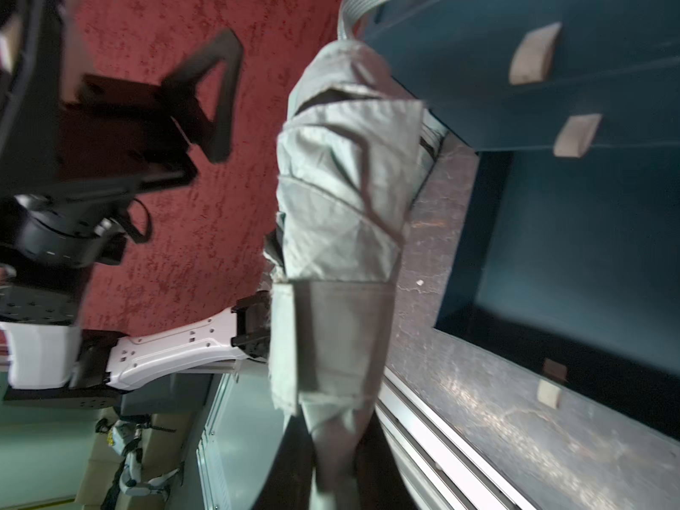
**Question:** From where this photo was taken, how far away is the surface at column 451, row 26? Round it.
**Answer:** 0.14 m or so.

**Question:** What distance is the surface at column 539, row 112 from the camera at? Round it.
**Answer:** Roughly 0.18 m.

**Question:** How far does the surface at column 262, row 210 lie from the point of view of this shot? Round it.
**Answer:** Depth: 0.70 m.

